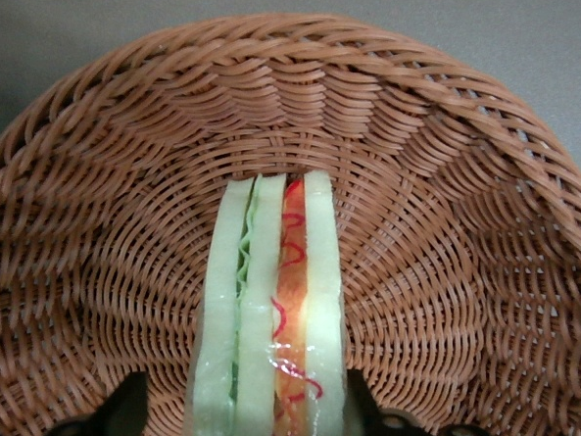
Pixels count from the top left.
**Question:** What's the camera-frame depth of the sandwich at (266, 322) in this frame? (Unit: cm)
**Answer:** 12.5 cm.

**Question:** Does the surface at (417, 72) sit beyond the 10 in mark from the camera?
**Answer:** No.

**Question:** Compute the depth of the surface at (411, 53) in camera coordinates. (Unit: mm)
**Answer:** 136 mm.

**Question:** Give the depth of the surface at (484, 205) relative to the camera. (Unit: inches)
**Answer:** 6.7 in.

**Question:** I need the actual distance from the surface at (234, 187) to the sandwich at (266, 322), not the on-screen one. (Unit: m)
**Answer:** 0.065 m.

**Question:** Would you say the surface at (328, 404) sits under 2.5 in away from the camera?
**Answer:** No.

